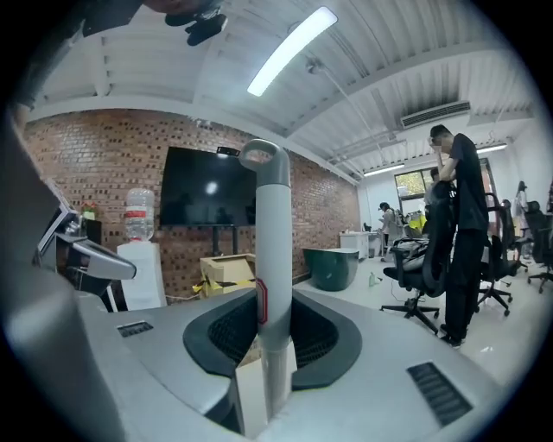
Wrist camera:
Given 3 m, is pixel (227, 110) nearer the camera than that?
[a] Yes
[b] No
a
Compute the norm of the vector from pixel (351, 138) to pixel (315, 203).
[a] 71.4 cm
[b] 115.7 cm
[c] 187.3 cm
c
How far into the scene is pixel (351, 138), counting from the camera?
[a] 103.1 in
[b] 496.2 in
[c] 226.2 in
a
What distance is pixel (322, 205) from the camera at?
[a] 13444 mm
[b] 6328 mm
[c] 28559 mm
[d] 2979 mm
d
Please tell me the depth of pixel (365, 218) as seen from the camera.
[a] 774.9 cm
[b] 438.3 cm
b
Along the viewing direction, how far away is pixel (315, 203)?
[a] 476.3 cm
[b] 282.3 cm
b
